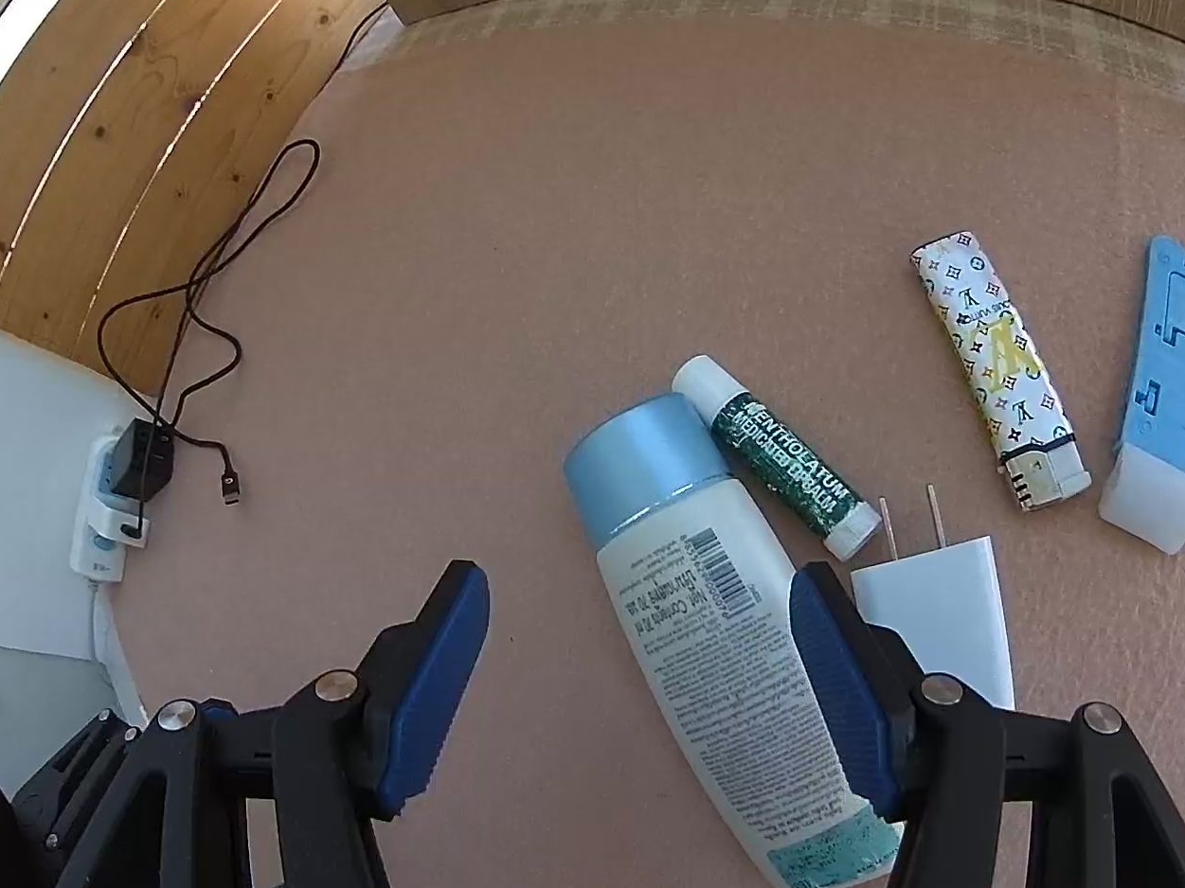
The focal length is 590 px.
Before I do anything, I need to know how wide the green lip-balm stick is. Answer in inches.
0.6 inches

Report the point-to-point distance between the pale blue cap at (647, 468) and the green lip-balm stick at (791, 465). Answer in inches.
1.5 inches

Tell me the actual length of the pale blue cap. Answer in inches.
1.6 inches

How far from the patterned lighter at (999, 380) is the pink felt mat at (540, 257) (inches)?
6.7 inches

